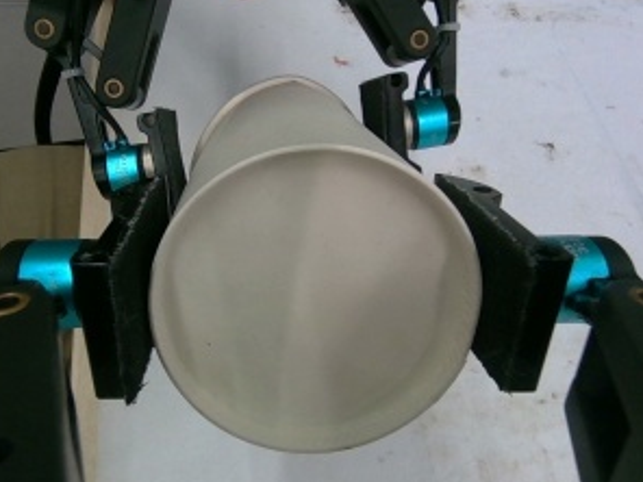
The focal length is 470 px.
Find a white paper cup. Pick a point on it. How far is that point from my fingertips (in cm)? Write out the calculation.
Where the fingertips would meet: at (299, 263), depth ≈ 11.2 cm
White paper cup: at (316, 281), depth ≈ 8.2 cm
Forward = object depth − fingertip depth = 8.2 − 11.2 = -3.0 cm
Right of the fingertips ≈ 0.0 cm
Down from the fingertips ≈ 0.1 cm
Total distance = √(forward² + right² + down²) = √((-3.0)² + 0.0² + 0.1²) = 3.0 cm
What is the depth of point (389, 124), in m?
0.136
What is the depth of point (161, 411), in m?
0.207
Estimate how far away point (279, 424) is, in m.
0.091
